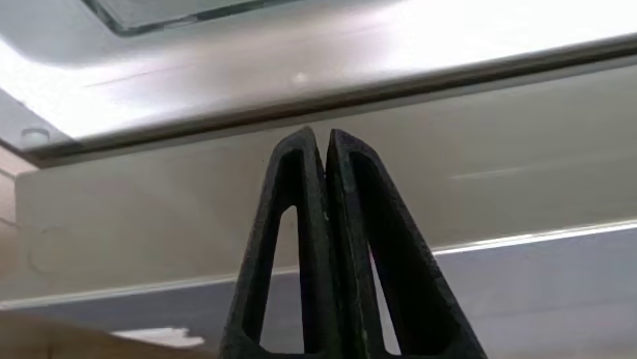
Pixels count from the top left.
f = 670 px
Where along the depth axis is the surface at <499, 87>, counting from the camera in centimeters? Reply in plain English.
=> 25.5 cm or so.
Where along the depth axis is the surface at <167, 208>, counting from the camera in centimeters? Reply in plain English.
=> 25.7 cm or so.
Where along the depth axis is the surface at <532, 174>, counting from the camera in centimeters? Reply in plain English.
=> 23.9 cm or so.
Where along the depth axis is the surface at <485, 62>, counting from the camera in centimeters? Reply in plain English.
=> 26.0 cm or so.
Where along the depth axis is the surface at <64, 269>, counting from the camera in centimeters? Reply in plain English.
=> 25.9 cm or so.
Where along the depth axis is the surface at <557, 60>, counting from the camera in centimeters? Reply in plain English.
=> 25.9 cm or so.
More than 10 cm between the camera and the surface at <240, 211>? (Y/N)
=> Y.
